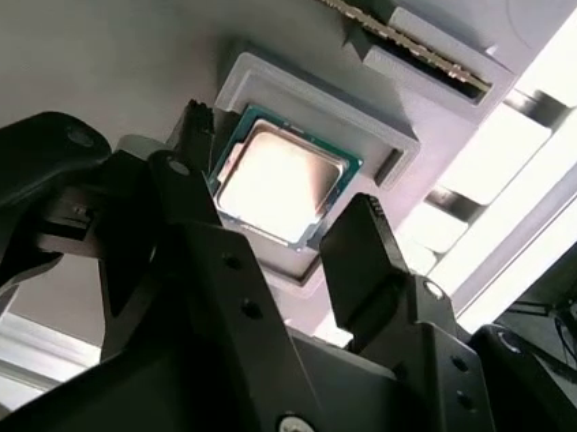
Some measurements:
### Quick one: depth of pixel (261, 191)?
Pixel (261, 191) sits about 0.161 m away.

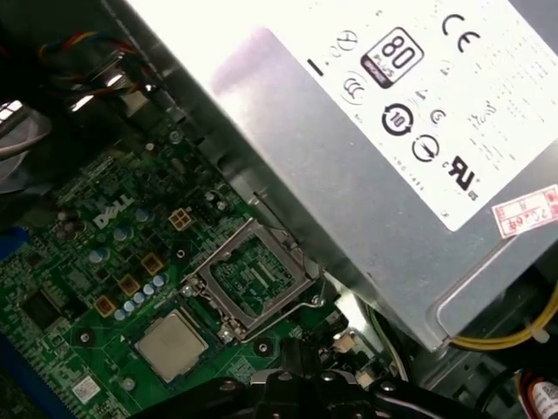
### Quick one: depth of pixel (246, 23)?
Pixel (246, 23) sits about 0.070 m away.

